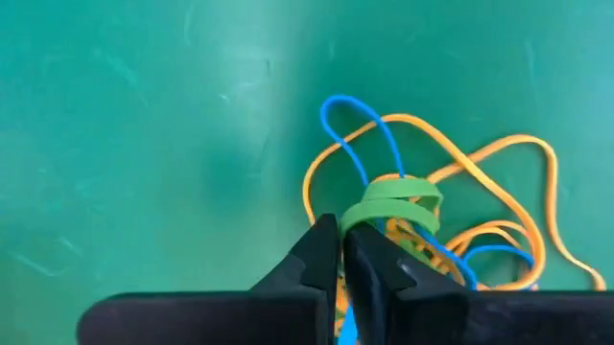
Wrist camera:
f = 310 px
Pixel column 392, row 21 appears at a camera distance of eleven centimetres.
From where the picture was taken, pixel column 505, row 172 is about twelve centimetres away.
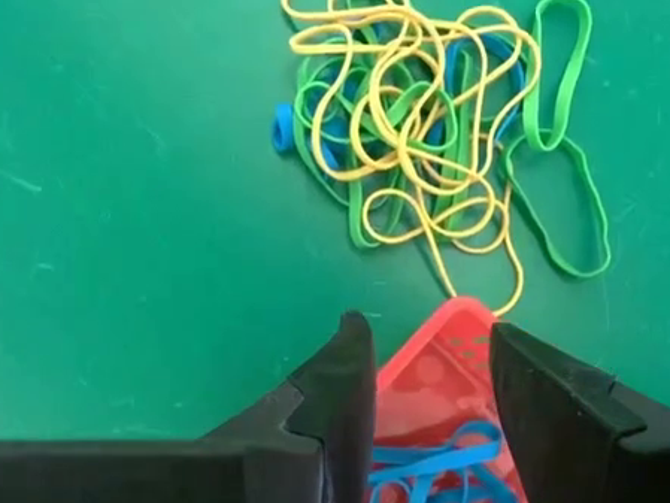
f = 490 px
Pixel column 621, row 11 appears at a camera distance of twenty-two centimetres.
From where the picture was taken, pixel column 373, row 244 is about twenty-one centimetres away.
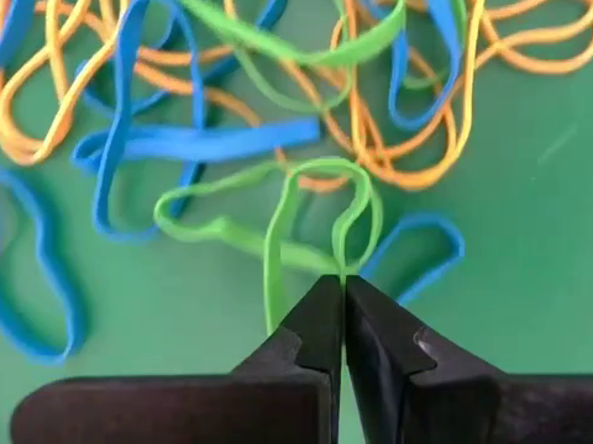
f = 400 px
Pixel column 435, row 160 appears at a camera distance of twelve centimetres.
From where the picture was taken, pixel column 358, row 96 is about eleven centimetres away.
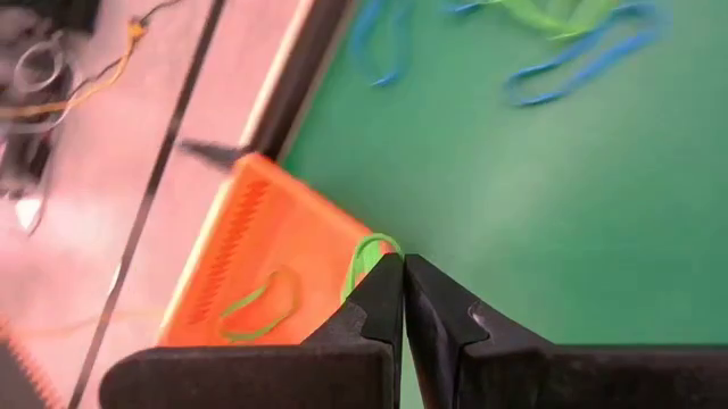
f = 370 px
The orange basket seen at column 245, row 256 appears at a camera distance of twenty-seven centimetres.
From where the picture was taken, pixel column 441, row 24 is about twenty-three centimetres away.
